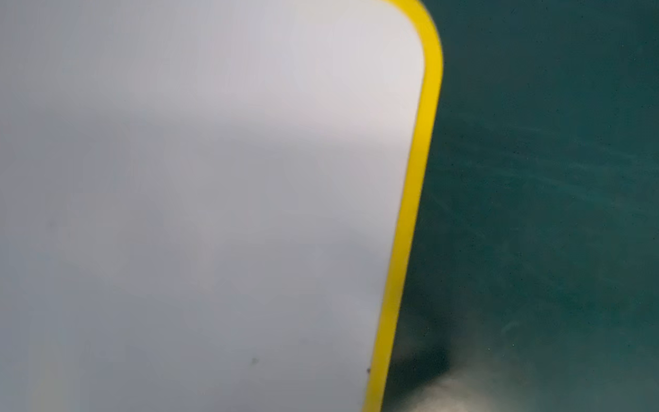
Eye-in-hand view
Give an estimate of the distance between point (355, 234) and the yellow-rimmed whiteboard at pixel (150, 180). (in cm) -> 5.6 centimetres
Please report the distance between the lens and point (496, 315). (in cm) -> 11.1 centimetres
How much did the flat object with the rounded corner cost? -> Can't tell from the photo.
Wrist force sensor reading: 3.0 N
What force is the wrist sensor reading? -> 3.0 N
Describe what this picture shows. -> A close, slightly blurry view of a flat whitish panel with a yellow edge and a rounded corner, against a dark green surface.
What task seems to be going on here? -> No clear task can be made out from this close view.
